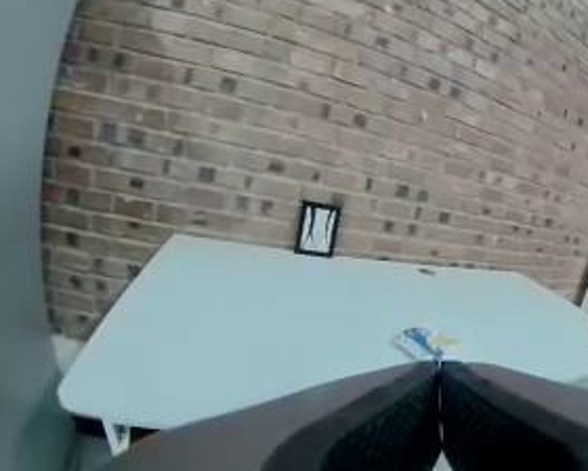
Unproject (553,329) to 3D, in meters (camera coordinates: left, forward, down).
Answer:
(-0.642, 0.620, 0.271)

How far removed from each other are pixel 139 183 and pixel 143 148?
0.093m

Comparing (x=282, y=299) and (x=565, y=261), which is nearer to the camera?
(x=282, y=299)

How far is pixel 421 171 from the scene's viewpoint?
925 millimetres

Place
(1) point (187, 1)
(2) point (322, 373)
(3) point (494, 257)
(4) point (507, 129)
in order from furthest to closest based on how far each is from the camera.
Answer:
(3) point (494, 257) → (4) point (507, 129) → (1) point (187, 1) → (2) point (322, 373)

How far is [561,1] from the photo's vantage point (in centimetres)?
72.5

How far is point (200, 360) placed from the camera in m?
0.481

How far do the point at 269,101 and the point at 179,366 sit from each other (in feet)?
2.159

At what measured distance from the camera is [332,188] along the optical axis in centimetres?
92.5

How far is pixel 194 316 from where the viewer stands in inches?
22.97

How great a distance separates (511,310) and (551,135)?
75.5 cm

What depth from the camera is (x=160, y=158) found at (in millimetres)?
874

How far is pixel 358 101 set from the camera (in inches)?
33.52

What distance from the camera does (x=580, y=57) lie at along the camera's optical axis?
0.799 metres

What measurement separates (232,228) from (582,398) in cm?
92.2

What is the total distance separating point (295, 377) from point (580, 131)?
4.615ft

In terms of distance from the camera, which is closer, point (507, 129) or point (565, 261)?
point (507, 129)

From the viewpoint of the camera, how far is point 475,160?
923mm

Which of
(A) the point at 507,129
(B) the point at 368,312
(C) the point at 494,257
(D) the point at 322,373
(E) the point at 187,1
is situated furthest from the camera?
(C) the point at 494,257

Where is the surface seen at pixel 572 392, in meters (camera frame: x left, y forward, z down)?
(-0.072, 0.061, 0.048)

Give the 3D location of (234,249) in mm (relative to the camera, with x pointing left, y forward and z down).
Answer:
(160, 904, 37)

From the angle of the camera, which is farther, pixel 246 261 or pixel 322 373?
pixel 246 261

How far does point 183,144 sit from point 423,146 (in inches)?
26.94
